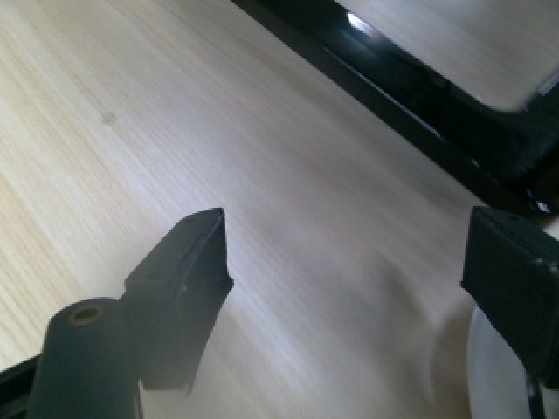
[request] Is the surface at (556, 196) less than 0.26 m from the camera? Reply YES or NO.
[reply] YES
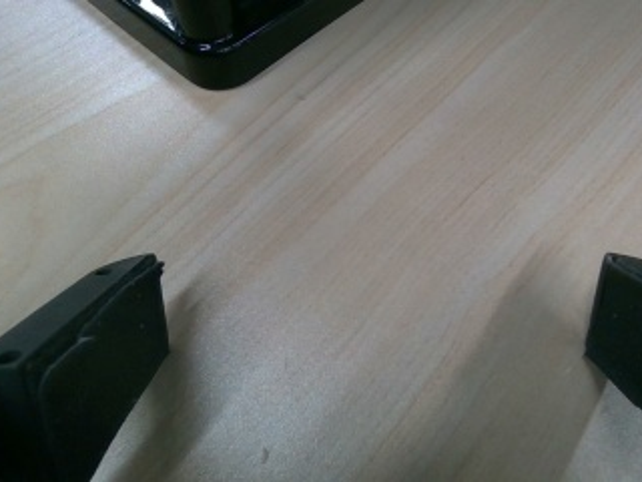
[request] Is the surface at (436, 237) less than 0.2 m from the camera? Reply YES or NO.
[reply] YES
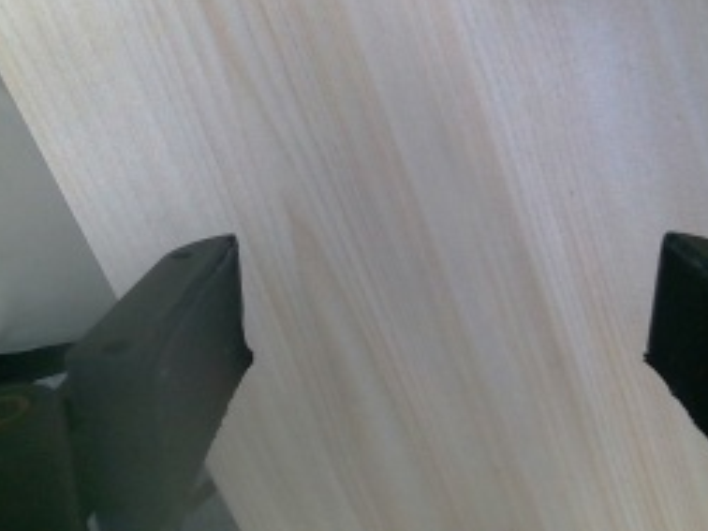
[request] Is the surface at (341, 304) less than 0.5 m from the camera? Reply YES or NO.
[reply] YES
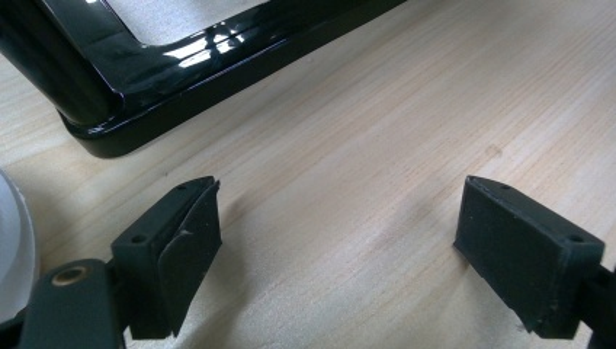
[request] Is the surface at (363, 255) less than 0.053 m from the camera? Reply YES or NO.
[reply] NO
